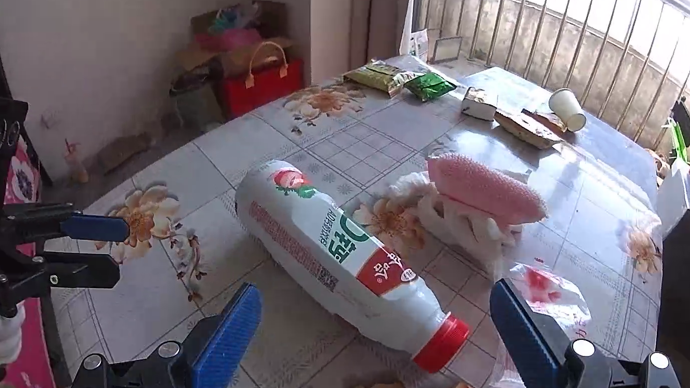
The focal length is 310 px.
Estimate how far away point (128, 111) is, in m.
1.107
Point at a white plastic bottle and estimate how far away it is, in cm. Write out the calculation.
Location: (327, 242)
Endpoints: (319, 302), (374, 237)
Size in the image = √((374 - 319)² + (302 - 237)²) = 85 px
Actual size ≈ 5.7 cm
Depth = focal length × actual size / size in the image = 310 × 5.7 / 85 = 20.8 cm
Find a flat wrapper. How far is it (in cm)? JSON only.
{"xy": [527, 125], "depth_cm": 41.3}
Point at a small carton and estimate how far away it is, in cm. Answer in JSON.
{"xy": [480, 105], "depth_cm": 42.8}
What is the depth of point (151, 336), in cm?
18.1
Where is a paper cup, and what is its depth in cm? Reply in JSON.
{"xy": [567, 107], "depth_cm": 54.2}
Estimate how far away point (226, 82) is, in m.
1.004
